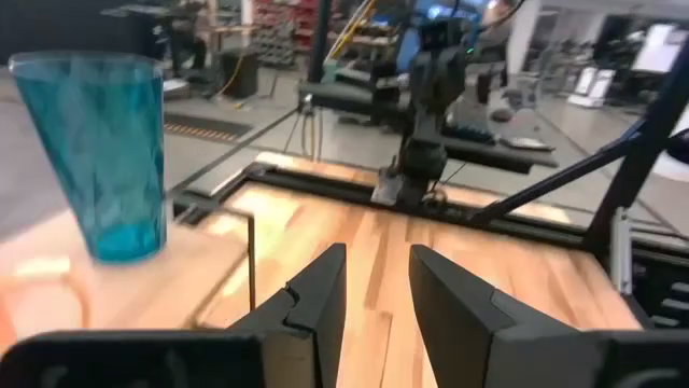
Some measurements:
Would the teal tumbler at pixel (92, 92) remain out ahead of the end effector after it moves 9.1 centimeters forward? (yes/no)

Yes

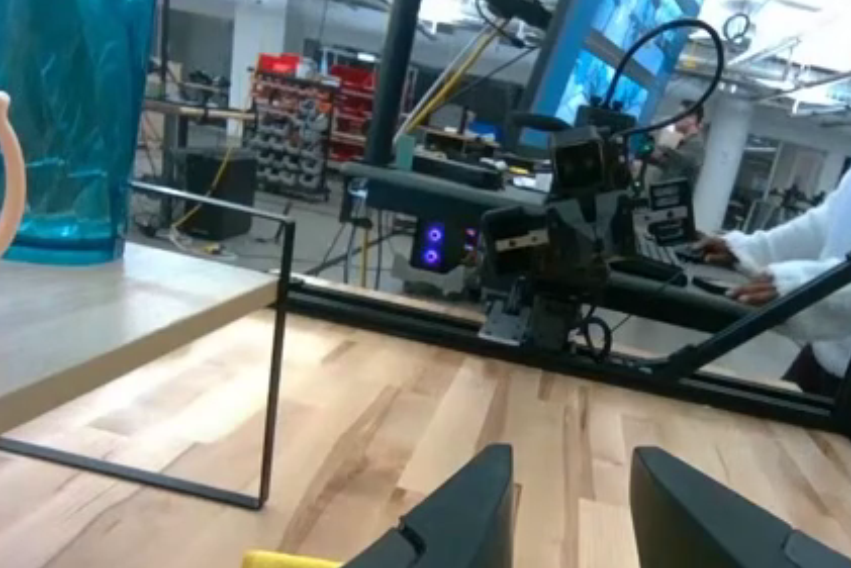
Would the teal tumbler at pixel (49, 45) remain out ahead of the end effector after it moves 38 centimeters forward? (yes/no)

No

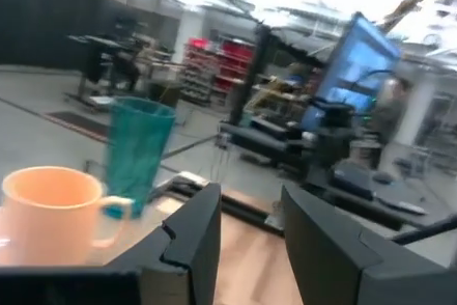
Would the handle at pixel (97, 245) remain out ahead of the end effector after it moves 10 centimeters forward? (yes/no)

Yes

